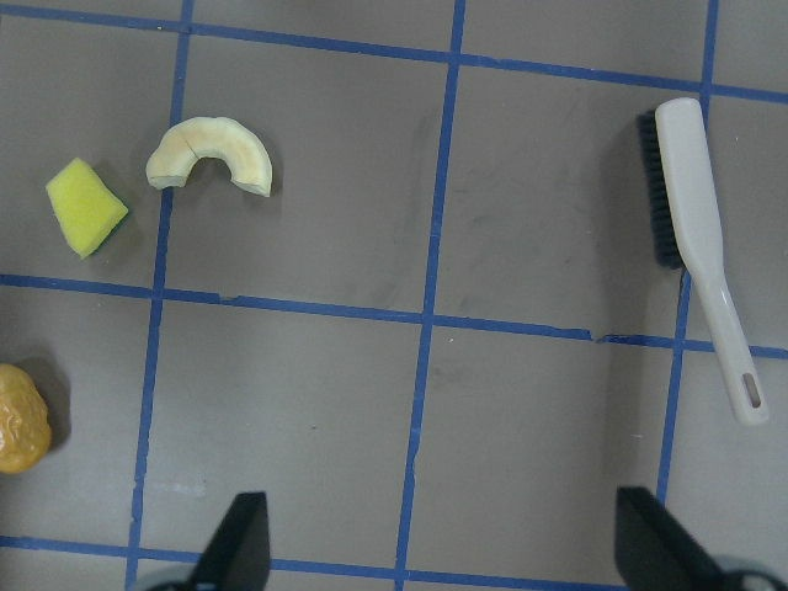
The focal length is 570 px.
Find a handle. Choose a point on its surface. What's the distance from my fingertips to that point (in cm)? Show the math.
Where the fingertips would meet: at (439, 505), depth ≈ 16.0 cm
Handle: at (745, 393), depth ≈ 47.6 cm
Ahead = object depth - fingertip depth = 47.6 - 16.0 = 31.6 cm
Right of the fingertips ≈ 27.8 cm
Down from the fingertips ≈ 2.5 cm
Distance = sqrt(ahead^2 + right^2 + down^2) = sqrt(31.6^2 + 27.8^2 + 2.5^2) = 42.2 cm
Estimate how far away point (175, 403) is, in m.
0.521
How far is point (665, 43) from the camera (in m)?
0.531
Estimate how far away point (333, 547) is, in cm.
52.9
